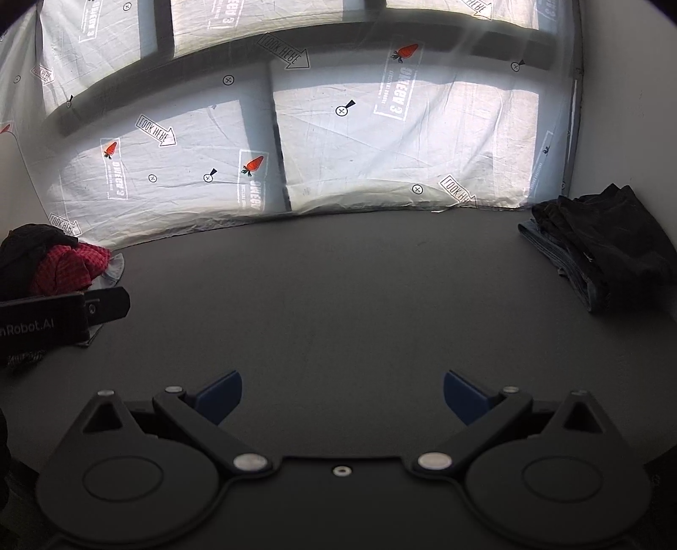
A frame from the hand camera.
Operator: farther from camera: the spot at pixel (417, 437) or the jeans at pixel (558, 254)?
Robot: jeans at pixel (558, 254)
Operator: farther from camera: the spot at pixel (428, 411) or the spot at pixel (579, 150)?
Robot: spot at pixel (579, 150)
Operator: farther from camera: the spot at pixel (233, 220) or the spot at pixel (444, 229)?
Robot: spot at pixel (233, 220)
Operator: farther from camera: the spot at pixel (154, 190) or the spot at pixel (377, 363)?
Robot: spot at pixel (154, 190)
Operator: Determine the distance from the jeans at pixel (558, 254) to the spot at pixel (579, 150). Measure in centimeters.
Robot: 43.4
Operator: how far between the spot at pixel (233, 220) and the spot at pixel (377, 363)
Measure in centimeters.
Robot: 64.2
